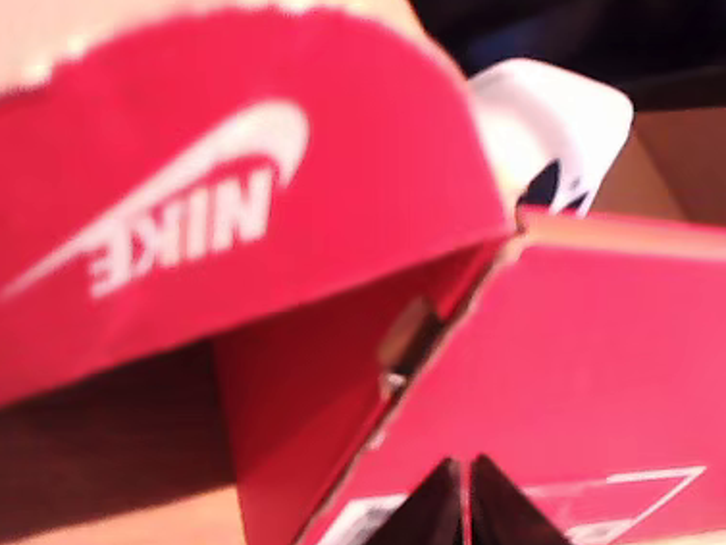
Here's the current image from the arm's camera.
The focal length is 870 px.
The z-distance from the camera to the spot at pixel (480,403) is 13.9 centimetres.
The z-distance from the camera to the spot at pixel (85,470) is 19.3 centimetres.
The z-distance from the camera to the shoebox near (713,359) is 15.1 centimetres.
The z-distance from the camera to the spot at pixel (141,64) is 7.2 centimetres.
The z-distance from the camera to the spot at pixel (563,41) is 16.9 centimetres.
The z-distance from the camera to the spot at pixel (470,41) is 16.8 centimetres.
